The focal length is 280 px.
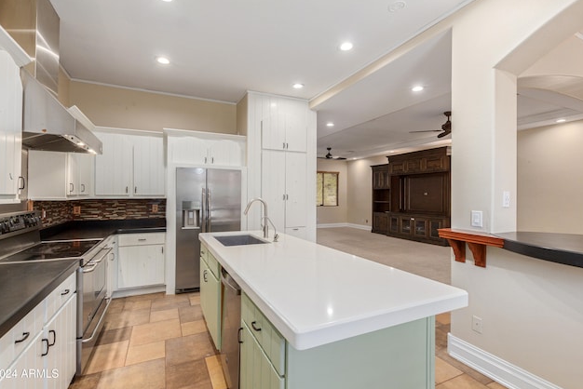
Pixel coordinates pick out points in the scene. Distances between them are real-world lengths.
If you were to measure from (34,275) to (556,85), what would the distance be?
433cm

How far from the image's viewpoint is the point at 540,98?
412 cm

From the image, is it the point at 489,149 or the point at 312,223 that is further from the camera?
the point at 312,223

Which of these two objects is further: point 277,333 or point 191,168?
point 191,168

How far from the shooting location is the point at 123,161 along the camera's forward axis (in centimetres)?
371

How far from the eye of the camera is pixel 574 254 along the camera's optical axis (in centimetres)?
147

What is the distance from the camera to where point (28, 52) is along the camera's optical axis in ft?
6.46

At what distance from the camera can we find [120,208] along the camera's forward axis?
3.99 m

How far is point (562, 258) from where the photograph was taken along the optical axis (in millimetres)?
1516

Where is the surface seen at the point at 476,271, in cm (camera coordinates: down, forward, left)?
(60, 218, -145)

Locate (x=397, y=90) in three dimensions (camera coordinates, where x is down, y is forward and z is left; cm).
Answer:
(-139, 370, -142)

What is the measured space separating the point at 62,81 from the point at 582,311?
5393mm

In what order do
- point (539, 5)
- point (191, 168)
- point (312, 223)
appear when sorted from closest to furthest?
point (539, 5), point (191, 168), point (312, 223)

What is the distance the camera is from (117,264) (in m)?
3.48

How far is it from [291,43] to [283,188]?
83.8 inches

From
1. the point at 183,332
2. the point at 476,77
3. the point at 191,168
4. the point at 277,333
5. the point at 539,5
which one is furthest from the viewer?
the point at 191,168

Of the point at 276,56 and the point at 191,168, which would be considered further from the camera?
the point at 191,168

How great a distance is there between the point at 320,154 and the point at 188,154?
22.2 ft

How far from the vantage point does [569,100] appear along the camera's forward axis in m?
3.96

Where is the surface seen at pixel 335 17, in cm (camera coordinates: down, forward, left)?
(-154, 240, -38)

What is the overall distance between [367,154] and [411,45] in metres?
7.15

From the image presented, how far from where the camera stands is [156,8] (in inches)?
90.5

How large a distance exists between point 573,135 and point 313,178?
487 cm
